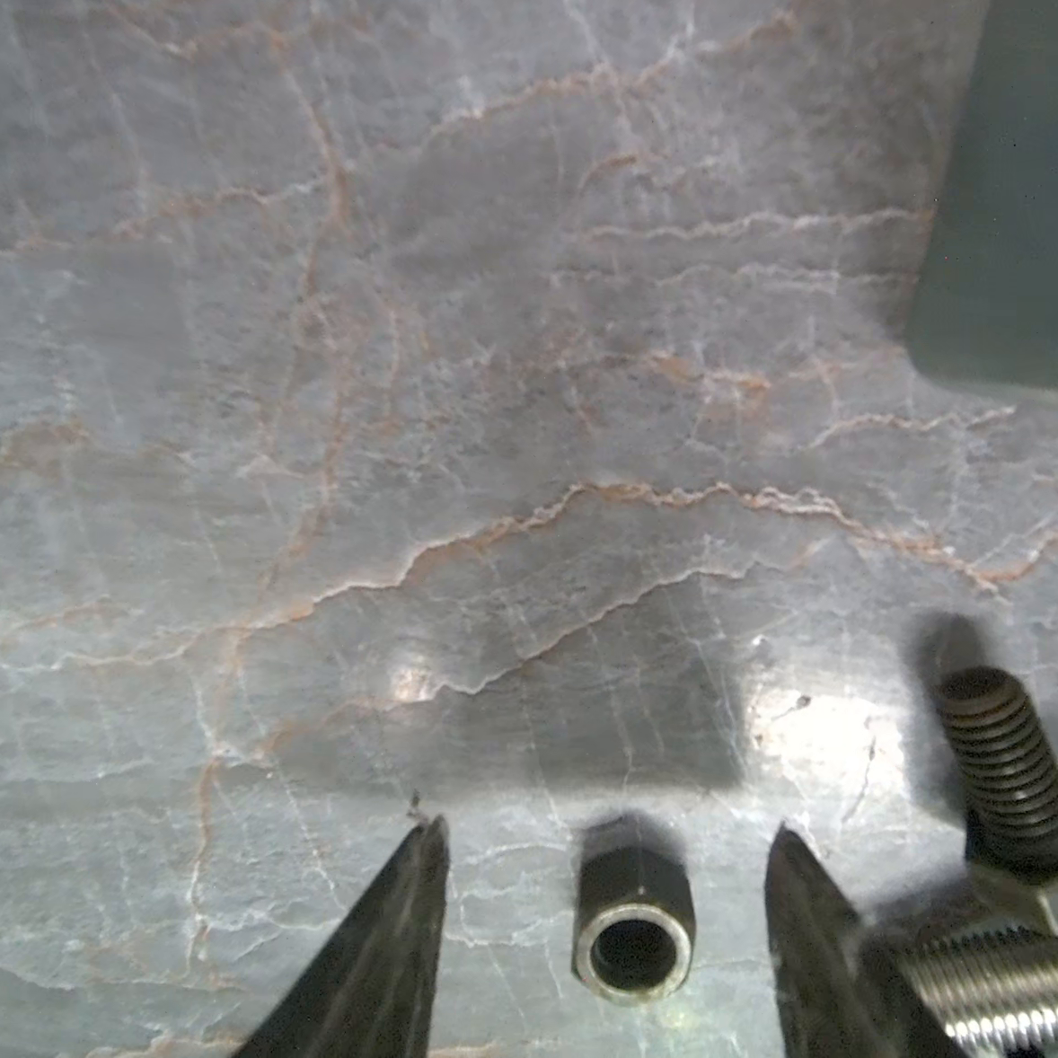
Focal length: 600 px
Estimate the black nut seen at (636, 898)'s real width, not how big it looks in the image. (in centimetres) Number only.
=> 2.0
